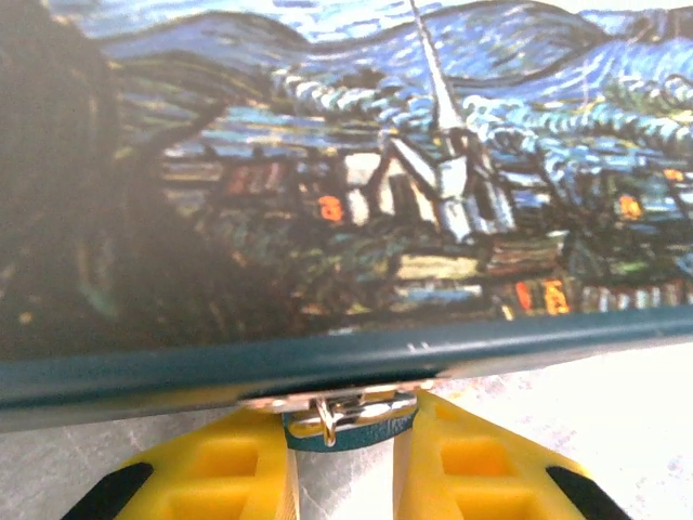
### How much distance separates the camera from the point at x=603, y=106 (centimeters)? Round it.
8 centimetres

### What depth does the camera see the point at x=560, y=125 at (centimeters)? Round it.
7 centimetres

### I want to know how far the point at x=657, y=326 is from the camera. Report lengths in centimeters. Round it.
7 centimetres

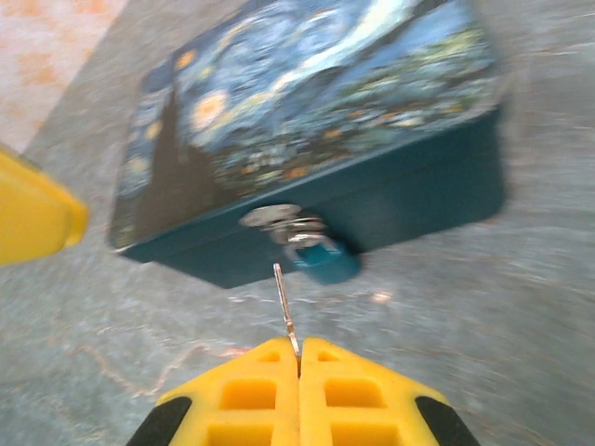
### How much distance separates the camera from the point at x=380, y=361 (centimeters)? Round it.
16 centimetres

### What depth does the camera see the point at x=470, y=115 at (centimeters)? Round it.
10 centimetres

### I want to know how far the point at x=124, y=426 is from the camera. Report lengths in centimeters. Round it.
22 centimetres

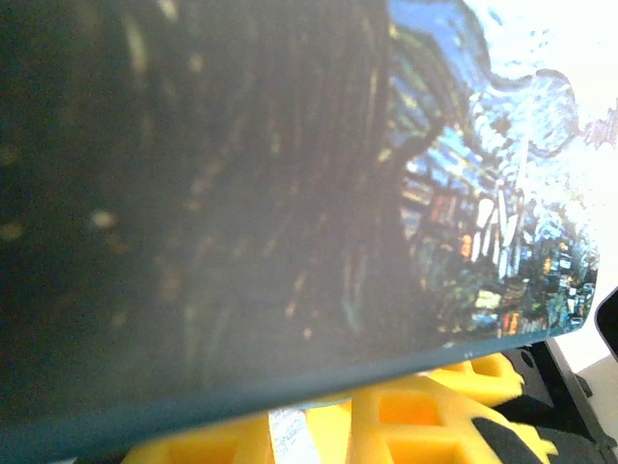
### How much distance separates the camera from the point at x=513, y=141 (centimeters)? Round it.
8 centimetres

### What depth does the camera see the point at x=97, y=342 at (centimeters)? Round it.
4 centimetres

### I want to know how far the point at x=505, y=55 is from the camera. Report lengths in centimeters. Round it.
7 centimetres

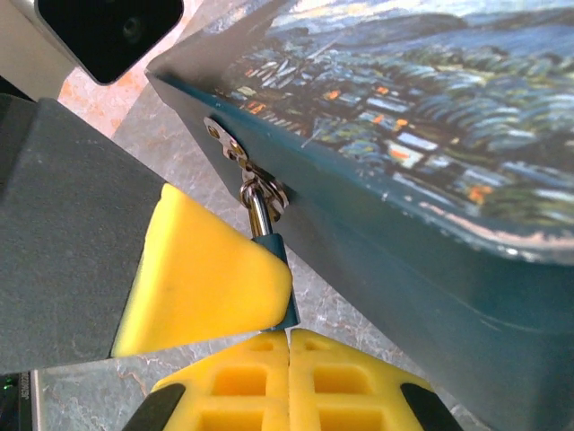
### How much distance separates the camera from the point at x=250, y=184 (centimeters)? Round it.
11 centimetres

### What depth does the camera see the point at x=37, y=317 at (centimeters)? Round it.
6 centimetres

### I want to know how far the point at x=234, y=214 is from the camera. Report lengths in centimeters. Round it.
26 centimetres

